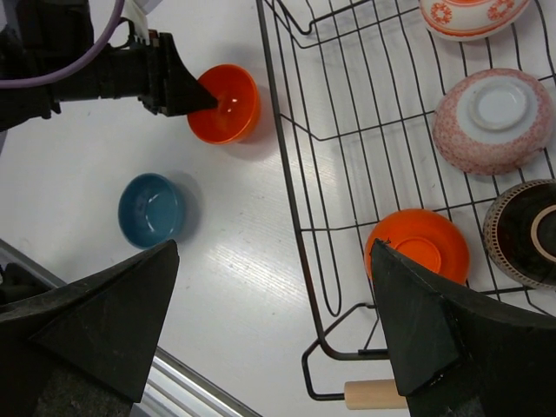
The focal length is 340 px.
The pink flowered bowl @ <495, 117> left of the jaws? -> no
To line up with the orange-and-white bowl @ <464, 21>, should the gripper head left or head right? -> right
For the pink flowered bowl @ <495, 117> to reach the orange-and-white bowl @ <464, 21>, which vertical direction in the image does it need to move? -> up
